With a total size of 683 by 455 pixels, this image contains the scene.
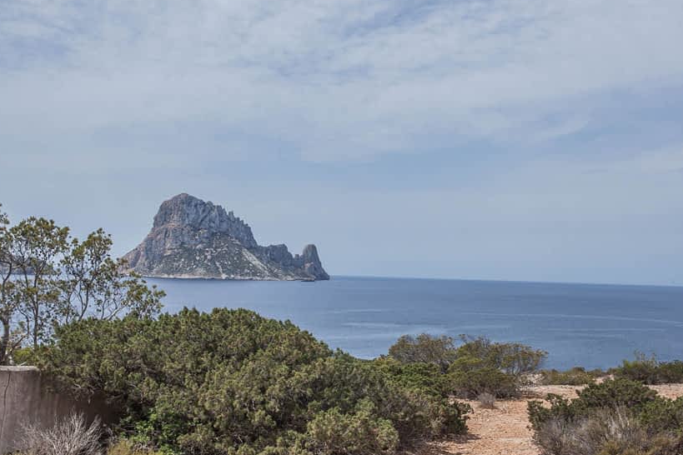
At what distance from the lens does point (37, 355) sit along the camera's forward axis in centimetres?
779

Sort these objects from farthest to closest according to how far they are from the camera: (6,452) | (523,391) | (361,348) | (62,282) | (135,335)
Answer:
(361,348)
(523,391)
(62,282)
(135,335)
(6,452)

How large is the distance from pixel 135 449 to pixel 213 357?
62.3 inches

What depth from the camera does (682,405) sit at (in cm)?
709

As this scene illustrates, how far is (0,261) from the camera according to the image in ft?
36.9

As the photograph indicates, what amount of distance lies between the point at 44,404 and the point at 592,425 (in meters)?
7.05

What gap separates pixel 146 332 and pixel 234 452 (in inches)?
97.6

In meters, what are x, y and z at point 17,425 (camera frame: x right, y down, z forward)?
(-4.01, 2.46, 7.25)

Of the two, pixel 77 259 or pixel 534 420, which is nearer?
pixel 534 420

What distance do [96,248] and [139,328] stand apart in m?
4.11

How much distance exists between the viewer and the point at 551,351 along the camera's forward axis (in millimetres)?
48121

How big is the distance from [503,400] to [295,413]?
8.27 meters

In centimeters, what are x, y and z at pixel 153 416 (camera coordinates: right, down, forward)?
(-243, 246, 752)

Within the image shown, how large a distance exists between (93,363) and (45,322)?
4.55 m

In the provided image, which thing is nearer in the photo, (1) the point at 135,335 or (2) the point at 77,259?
(1) the point at 135,335

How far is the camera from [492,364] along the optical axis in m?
17.0

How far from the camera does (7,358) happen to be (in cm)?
1102

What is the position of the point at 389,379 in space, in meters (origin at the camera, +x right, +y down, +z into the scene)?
(0.82, 2.61, 9.73)

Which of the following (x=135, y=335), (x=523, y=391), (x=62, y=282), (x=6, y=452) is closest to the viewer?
(x=6, y=452)

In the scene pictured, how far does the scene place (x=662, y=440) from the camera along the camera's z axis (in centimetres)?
647

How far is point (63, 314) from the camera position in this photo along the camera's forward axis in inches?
460

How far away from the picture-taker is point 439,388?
34.8 ft

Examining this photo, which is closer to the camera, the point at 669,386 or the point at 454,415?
the point at 454,415
